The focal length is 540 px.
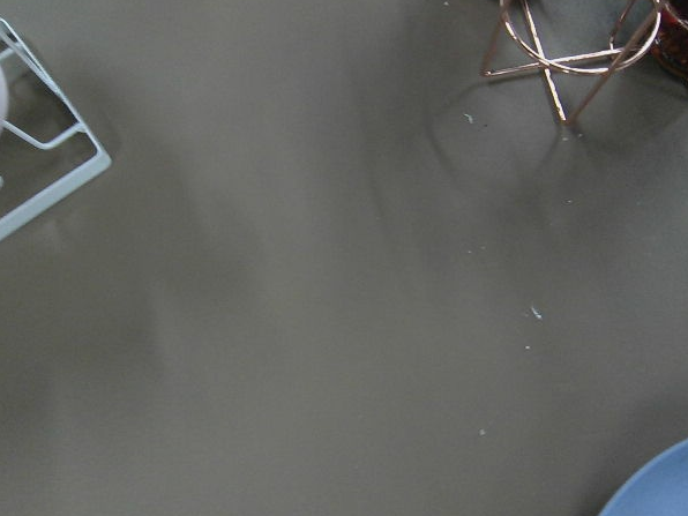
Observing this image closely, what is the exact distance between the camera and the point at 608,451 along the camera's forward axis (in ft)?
0.936

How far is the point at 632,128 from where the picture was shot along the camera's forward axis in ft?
1.096

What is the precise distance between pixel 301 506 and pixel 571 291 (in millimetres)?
192

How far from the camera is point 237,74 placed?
351 millimetres

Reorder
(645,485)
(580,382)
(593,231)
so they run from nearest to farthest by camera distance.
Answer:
(645,485) → (580,382) → (593,231)

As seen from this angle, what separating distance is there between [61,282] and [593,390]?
31.1 cm

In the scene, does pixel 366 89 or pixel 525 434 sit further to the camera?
pixel 366 89

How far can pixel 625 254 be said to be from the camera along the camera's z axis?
0.313 meters

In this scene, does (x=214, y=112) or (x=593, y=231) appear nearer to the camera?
(x=593, y=231)

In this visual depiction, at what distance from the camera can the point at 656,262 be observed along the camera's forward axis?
1.021ft

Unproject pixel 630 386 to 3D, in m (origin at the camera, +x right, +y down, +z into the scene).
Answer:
(0.159, 0.071, 0.294)

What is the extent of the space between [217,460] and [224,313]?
0.263 feet

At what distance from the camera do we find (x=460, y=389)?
0.296 metres

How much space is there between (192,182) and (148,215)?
0.108 feet

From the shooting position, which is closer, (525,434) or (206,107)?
(525,434)

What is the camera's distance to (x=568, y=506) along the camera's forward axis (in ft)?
0.915

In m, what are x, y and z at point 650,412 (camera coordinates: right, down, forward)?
(0.167, 0.085, 0.290)

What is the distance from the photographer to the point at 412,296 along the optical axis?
0.310m

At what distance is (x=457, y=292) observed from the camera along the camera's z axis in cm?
31.0

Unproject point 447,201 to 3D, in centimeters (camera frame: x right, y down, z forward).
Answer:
(6.3, -3.4, 32.5)

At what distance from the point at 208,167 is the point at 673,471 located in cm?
30.7

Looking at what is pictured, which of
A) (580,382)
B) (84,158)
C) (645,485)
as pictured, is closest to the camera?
(645,485)

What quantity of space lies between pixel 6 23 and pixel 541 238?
369 millimetres
